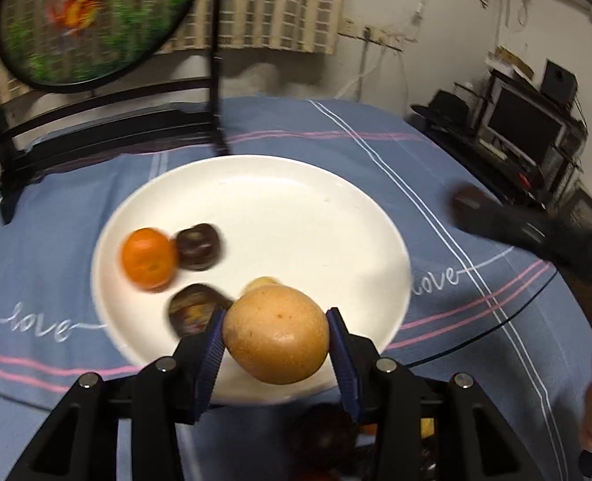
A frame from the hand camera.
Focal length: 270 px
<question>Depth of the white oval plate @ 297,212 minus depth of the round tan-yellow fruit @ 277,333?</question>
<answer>18.0 cm, approximately.</answer>
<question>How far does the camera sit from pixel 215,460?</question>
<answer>Maybe 11.7 cm.</answer>
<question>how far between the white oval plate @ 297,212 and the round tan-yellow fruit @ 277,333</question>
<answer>Best guess: 19.1 cm.</answer>
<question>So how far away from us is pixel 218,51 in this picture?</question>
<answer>Estimated at 28.0 cm.</answer>
